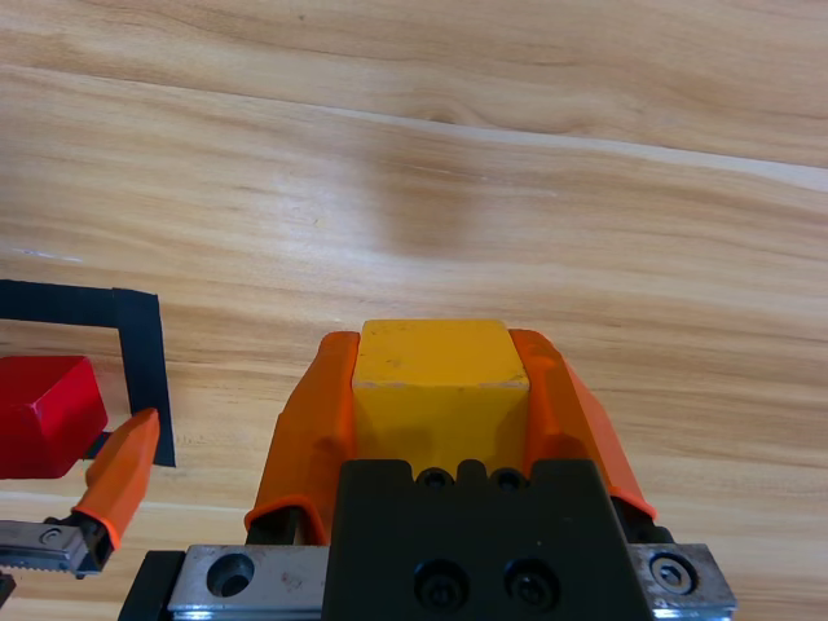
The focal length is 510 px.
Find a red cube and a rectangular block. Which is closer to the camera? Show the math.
Red cube: pixel (53, 413), depth: about 21.3 cm
Rectangular block: pixel (441, 384), depth: about 11.0 cm
Comparison: 11.0 < 21.3
Closer: rectangular block
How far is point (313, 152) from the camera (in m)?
0.201
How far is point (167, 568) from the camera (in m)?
0.075
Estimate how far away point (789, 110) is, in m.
0.197
